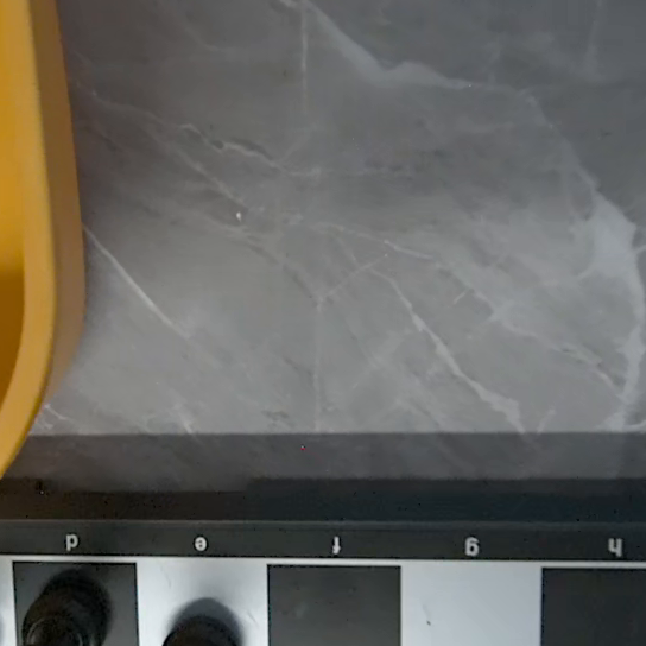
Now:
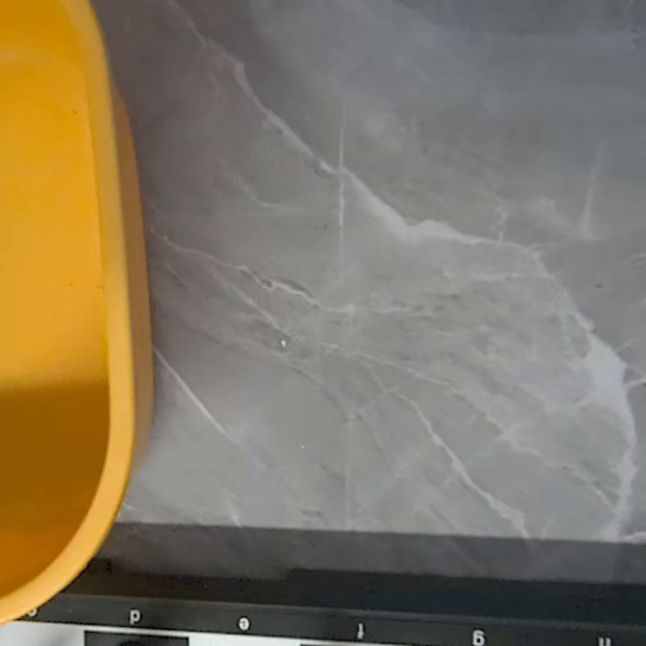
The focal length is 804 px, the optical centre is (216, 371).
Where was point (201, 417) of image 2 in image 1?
[143, 307]
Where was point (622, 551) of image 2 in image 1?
[629, 442]
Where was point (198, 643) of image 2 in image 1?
[148, 568]
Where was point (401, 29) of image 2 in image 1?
out of view
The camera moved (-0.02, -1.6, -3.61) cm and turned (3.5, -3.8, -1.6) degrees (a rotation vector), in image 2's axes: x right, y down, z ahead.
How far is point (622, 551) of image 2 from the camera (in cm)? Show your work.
Same point in image 1: (629, 442)
Lens distortion: small, but non-square pixels can throw off triangulation
Depth by eye ≈ 22.4 cm
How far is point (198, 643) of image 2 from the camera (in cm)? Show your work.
Same point in image 1: (148, 568)
Lens distortion: small, but non-square pixels can throw off triangulation
Depth by eye ≈ 22.9 cm
